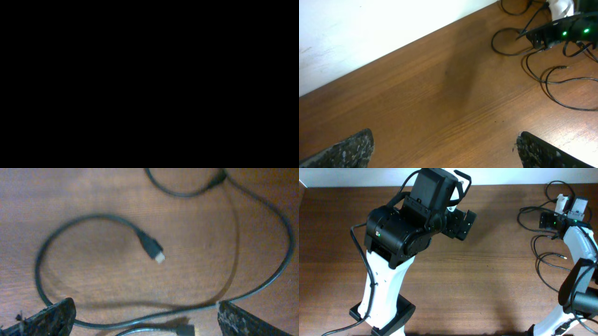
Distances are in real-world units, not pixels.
(1) Compute the norm of the vector from the spot at (52, 326) to the spot at (71, 263).
Solution: 13.8 centimetres
(2) Give the depth of the spot at (158, 300) relative to the camera.
Solution: 20.2 centimetres
(3) What's the distance from my viewpoint to the spot at (16, 240)?
Solution: 19.5 centimetres
(4) Does the spot at (284, 245) or the spot at (52, 326) sit farther from the camera?
Solution: the spot at (284, 245)
(5) Length of the straight line joining the spot at (168, 204) and the spot at (284, 245)?
Solution: 21.4 centimetres
(6) Report the depth value at the spot at (168, 204).
Solution: 24.4 centimetres
(7) what depth is the spot at (153, 249) at
Solution: 20.6 centimetres
